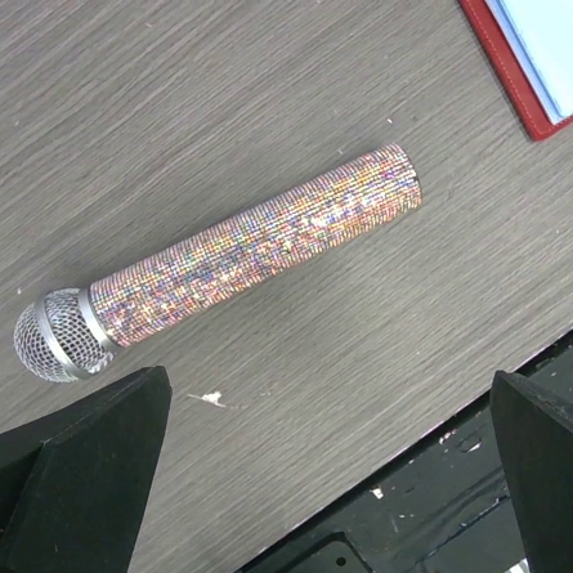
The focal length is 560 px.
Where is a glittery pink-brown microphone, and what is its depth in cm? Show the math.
Pixel: (244, 251)
Edges: (18, 357), (419, 182)
Span in pixels = sqrt((419 - 18)^2 + (357 - 182)^2) = 438 px
Physical span: about 22.8 cm
Depth = focal length * physical span / span in pixels = 560 * 22.8 / 438 = 29.2 cm
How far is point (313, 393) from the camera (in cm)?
34.5
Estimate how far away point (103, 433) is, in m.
0.11
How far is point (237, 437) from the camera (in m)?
0.34
